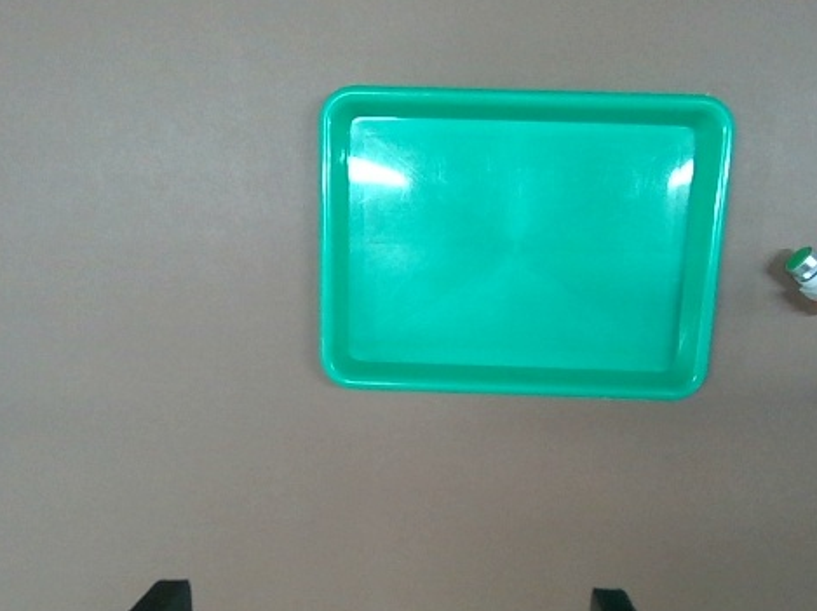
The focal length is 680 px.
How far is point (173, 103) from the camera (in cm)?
56.9
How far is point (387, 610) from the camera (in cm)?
66.9
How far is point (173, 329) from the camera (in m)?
0.612
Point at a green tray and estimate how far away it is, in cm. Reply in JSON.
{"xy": [525, 241], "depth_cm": 58.6}
